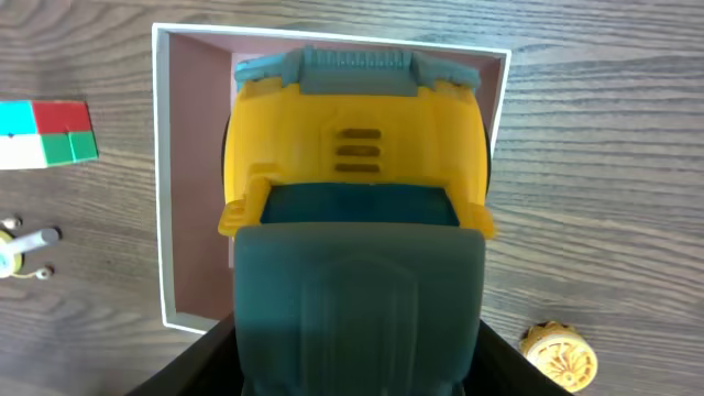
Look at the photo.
Question: Give an estimate of the distance between the spot at (284, 103) and the spot at (25, 135). Give it in centimetres. No need to be exact.
Answer: 31 cm

Question: Which one is deeper in the image, the spot at (448, 286) or the spot at (152, 184)?
Answer: The spot at (152, 184)

Question: Distance of the spot at (284, 103) from the lens? Give it in centimetres. No need to be exact.
Answer: 7 cm

